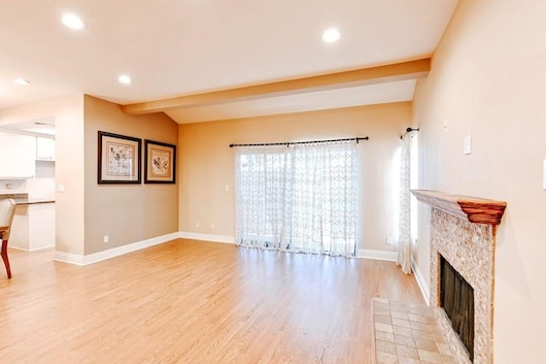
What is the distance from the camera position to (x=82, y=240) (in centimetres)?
388

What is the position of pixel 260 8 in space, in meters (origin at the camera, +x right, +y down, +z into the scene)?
(-0.11, -1.30, 2.04)

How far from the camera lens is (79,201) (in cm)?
392

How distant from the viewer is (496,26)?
1471mm

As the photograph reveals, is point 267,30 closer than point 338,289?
Yes

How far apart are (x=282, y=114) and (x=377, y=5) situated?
3.15m

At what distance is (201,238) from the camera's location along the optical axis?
5.79m

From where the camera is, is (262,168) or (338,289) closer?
(338,289)

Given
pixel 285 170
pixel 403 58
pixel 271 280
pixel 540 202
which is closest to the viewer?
pixel 540 202

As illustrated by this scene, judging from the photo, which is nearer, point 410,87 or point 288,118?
point 410,87

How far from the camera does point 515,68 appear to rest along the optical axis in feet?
4.20

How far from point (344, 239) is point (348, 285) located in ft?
4.23

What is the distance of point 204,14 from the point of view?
2.09 meters

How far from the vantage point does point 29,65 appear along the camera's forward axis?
286cm

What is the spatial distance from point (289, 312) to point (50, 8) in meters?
3.26

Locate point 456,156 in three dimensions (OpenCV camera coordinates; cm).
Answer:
(130, -18, 205)

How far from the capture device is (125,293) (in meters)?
2.96

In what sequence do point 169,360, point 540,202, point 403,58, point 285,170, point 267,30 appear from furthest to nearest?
point 285,170, point 403,58, point 267,30, point 169,360, point 540,202

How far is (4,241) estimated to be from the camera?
10.6 feet

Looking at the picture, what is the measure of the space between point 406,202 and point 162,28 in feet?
12.1

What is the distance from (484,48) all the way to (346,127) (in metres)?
3.13

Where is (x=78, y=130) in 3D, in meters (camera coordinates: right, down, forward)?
(-2.99, -0.79, 3.92)

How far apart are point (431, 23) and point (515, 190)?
1715 mm
